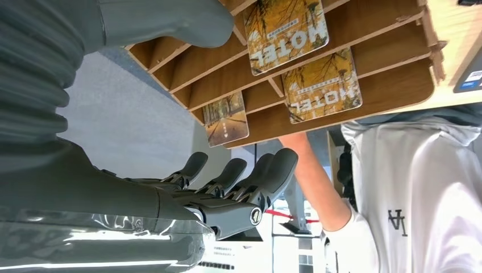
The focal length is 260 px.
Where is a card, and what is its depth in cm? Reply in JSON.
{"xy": [320, 85], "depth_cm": 16.7}
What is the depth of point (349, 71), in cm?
15.7
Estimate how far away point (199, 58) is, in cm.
19.3
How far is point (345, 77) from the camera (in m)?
0.16
